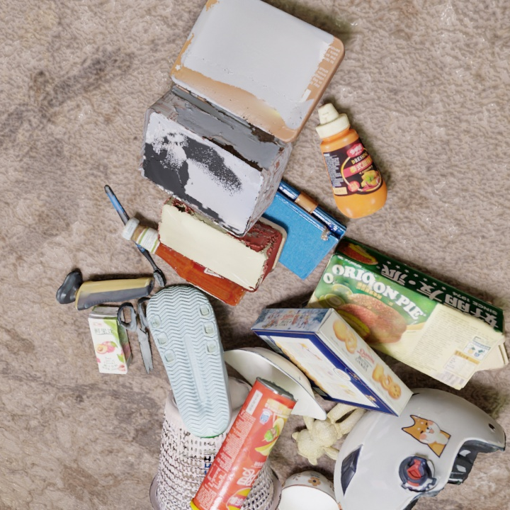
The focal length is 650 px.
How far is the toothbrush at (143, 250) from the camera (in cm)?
101.5
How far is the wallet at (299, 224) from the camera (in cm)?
91.0
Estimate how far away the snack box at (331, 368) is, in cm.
94.5
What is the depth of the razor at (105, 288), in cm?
106.8
